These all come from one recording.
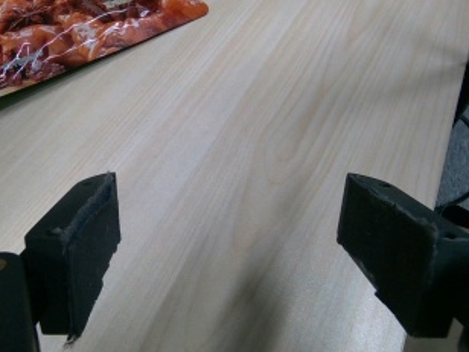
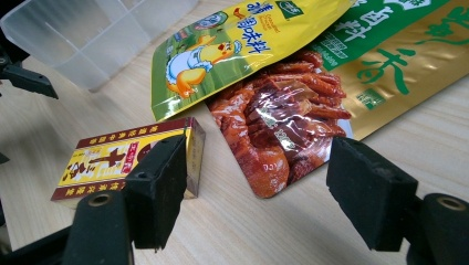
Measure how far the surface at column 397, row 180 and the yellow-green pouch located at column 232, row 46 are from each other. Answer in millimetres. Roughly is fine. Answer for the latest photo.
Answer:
approx. 187 millimeters
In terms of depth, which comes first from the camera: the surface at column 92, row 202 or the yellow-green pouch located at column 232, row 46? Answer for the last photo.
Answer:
the surface at column 92, row 202
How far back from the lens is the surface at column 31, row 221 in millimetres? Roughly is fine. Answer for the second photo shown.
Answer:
approx. 219 millimeters
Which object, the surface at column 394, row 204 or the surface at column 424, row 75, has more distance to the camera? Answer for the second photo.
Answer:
the surface at column 424, row 75
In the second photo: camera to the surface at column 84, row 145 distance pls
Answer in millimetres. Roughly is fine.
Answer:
approx. 216 millimeters
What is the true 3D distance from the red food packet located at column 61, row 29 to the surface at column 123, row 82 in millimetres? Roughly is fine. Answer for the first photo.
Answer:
approx. 56 millimeters
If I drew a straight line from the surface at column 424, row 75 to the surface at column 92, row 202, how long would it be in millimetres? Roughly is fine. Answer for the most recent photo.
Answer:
approx. 199 millimeters
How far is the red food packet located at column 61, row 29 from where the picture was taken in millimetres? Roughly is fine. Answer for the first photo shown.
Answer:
approx. 192 millimeters
